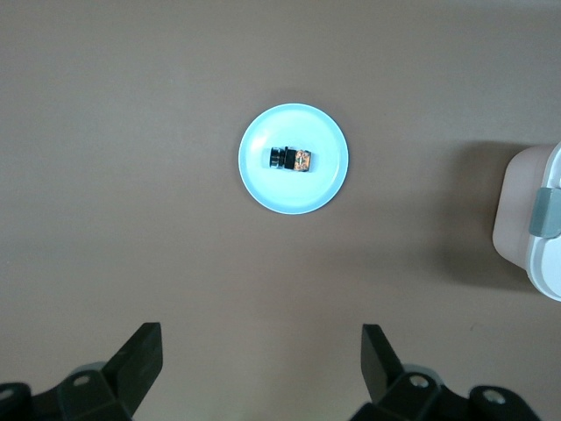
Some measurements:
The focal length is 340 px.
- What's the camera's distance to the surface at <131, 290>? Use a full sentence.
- The scene depth at the surface at <131, 290> is 25.1 in.
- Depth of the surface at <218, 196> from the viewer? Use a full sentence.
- Along the camera's viewing axis, the surface at <218, 196> is 23.8 in out.
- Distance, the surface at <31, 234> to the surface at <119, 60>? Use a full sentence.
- The surface at <31, 234> and the surface at <119, 60> are 14.1 in apart.
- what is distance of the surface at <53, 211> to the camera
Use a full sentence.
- In camera coordinates, the surface at <53, 211> has a depth of 24.4 in.
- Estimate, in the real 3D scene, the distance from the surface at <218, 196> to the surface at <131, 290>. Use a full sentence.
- The distance of the surface at <218, 196> from the surface at <131, 290> is about 9.7 in.
